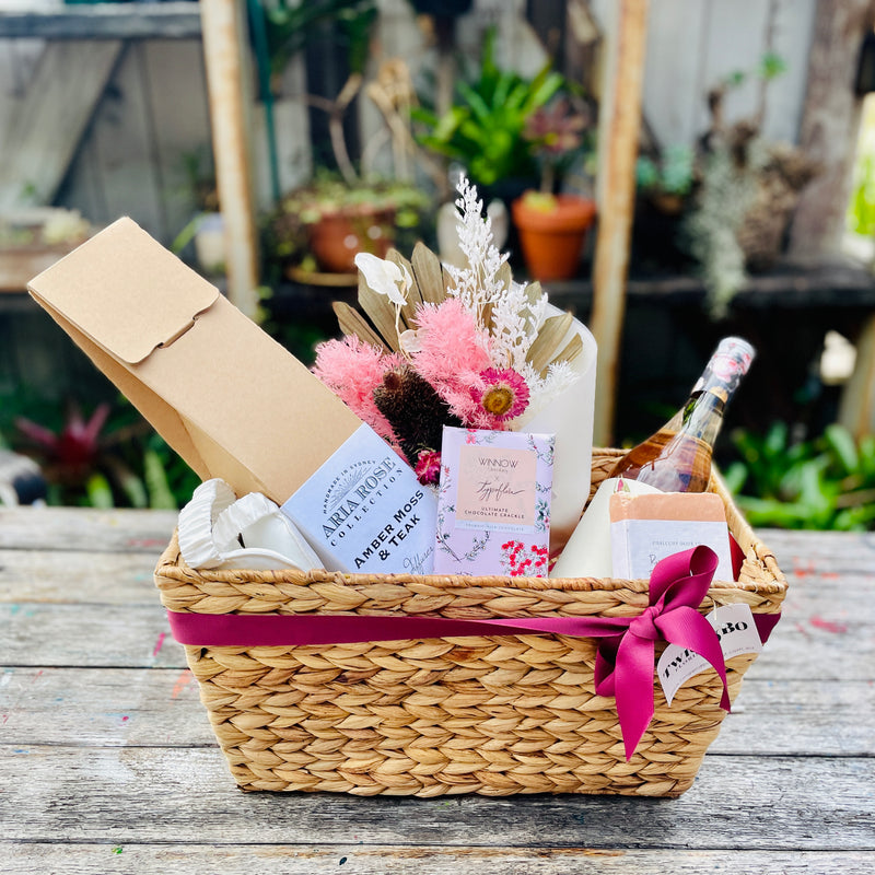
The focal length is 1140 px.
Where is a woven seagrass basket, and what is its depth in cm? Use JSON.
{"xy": [448, 681], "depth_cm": 76.0}
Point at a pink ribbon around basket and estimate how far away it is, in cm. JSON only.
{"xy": [609, 634], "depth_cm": 73.7}
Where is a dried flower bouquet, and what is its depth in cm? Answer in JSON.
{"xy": [446, 345], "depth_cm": 78.7}
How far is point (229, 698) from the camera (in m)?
0.758
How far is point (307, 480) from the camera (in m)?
0.783
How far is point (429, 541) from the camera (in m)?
0.823
